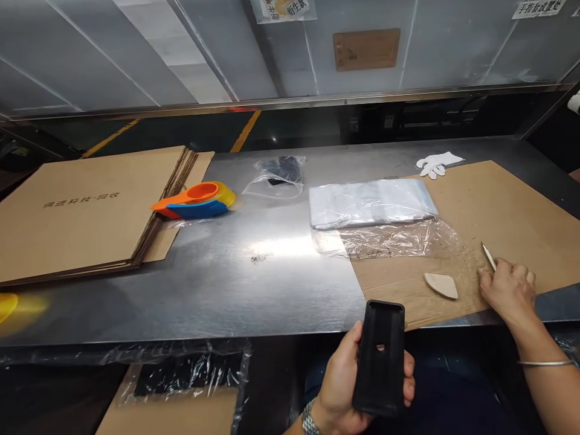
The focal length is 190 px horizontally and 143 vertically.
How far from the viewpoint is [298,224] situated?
496 mm

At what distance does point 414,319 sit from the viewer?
0.295 m

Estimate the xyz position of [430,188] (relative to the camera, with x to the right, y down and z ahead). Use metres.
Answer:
(0.380, -0.108, 0.445)

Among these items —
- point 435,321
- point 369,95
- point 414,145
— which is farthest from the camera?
point 414,145

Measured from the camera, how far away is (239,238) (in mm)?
522

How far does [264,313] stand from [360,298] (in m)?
0.184

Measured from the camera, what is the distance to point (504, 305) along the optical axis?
0.214 m

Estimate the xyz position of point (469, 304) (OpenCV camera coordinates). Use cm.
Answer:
(31.7, 21.2, 27.2)

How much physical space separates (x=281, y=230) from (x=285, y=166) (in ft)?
0.776

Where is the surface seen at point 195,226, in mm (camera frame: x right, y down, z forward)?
(-232, 30, 591)

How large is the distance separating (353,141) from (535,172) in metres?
0.694

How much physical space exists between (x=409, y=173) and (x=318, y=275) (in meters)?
0.449

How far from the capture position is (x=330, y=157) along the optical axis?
0.631 metres

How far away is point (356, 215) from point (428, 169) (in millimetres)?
311

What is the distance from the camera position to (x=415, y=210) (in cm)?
38.4

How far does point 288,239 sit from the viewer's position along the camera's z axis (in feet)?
1.569

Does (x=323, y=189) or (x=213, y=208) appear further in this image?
(x=213, y=208)

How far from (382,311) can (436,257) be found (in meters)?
0.220

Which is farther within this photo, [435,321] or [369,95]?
[369,95]

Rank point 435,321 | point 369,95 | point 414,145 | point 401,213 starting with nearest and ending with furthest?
point 435,321
point 401,213
point 369,95
point 414,145

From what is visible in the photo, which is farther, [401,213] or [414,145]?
[414,145]

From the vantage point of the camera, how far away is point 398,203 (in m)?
0.407

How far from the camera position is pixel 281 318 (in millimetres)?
373
